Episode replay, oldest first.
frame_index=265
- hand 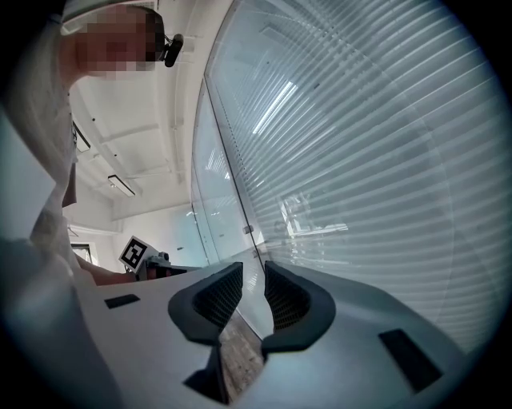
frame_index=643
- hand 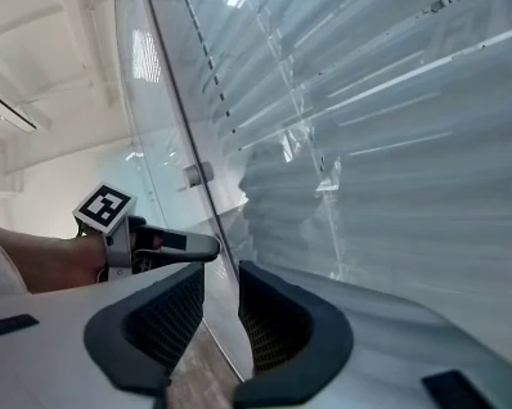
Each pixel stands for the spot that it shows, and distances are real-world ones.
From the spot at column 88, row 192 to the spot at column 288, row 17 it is 466 centimeters.
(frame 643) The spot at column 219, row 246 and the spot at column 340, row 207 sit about 18 centimeters from each other.
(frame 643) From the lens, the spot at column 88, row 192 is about 317 centimeters away.
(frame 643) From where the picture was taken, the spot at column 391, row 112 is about 8 centimeters away.
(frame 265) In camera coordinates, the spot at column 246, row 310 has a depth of 100 centimeters.
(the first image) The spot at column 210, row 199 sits 106 centimeters from the camera.
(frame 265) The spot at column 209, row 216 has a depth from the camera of 132 centimeters.
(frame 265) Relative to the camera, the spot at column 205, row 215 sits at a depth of 150 centimeters.
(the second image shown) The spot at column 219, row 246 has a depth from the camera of 27 centimeters.
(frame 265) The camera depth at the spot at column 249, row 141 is 42 centimeters.
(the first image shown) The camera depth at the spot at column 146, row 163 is 263 centimeters.
